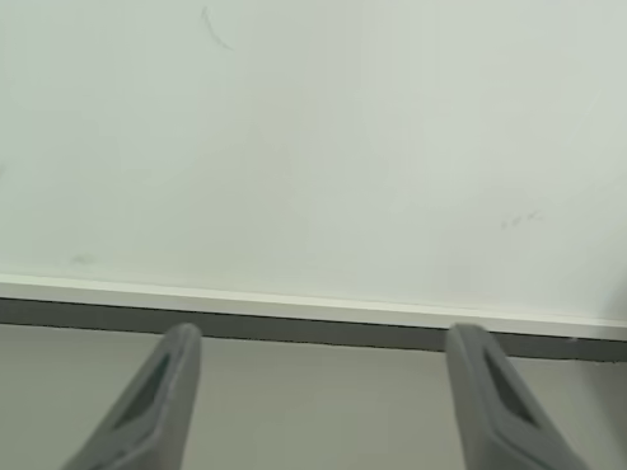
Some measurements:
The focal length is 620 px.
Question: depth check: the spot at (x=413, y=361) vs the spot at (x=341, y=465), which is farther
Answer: the spot at (x=413, y=361)

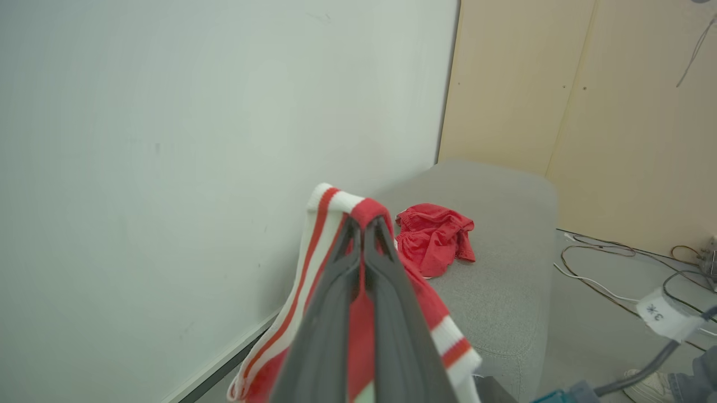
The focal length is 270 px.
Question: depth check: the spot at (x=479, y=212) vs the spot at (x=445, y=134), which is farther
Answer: the spot at (x=445, y=134)

